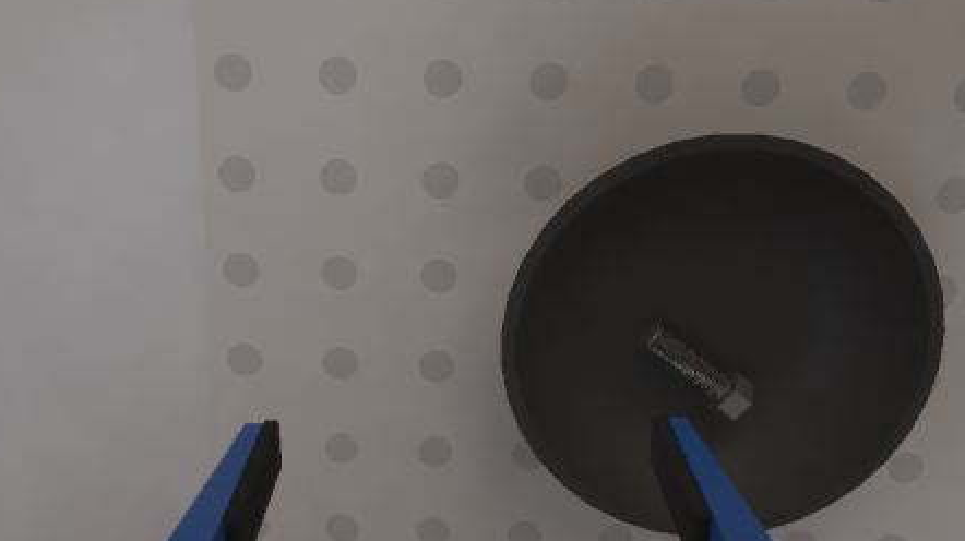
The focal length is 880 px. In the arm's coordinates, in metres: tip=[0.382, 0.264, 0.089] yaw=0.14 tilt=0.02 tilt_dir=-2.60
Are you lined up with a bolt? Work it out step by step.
Bolt: at (701, 374)
Going straight down, the gripper lands at: (469, 249)
Error right in the image: about 0.052 m
Error up in the image: about -0.026 m
Image right, in the arm's axes = (cos(yaw), sin(yaw)) = (cos(0.14), sin(0.14)) = (0.990, 0.140)
Image up, in the arm's axes = (-sin(yaw), cos(yaw)) = (-0.140, 0.990)
Move = error right * image right + error up * image up = 0.052 * (0.990, 0.140) + (-0.026) * (-0.140, 0.990) = (0.055, -0.018) m
Target = tip + move = (0.382, 0.264) + (0.055, -0.018) = (0.437, 0.246) m
Distance to move = sqrt(0.055^2 + (-0.018)^2) = 0.058 m
Lined up (within 0.02 m)? 0.058 >= 0.02, so no
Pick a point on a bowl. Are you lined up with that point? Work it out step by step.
Bowl: at (749, 302)
Going straight down, the gripper lands at: (469, 249)
Error right in the image: about 0.064 m
Error up in the image: about -0.012 m
Image right, in the arm's axes = (cos(yaw), sin(yaw)) = (cos(0.14), sin(0.14)) = (0.990, 0.140)
Image up, in the arm's axes = (-sin(yaw), cos(yaw)) = (-0.140, 0.990)
Move = error right * image right + error up * image up = 0.064 * (0.990, 0.140) + (-0.012) * (-0.140, 0.990) = (0.065, -0.003) m
Target = tip + move = (0.382, 0.264) + (0.065, -0.003) = (0.447, 0.261) m
Distance to move = sqrt(0.065^2 + (-0.003)^2) = 0.065 m
Lined up (within 0.02 m)? 0.065 >= 0.02, so no
